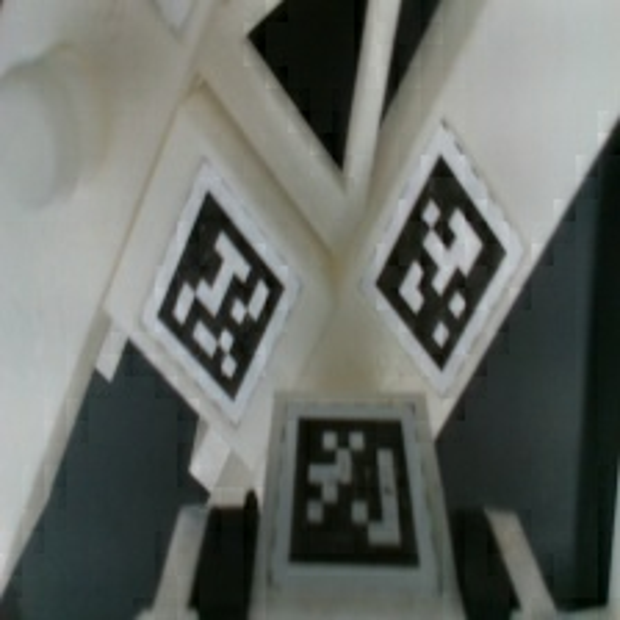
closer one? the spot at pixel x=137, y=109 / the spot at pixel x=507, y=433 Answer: spot at pixel x=137, y=109
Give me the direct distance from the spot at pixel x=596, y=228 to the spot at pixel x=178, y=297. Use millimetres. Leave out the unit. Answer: 186
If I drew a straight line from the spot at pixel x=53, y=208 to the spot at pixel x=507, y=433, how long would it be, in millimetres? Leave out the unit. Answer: 202
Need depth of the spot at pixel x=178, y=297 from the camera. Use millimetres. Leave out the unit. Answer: 98
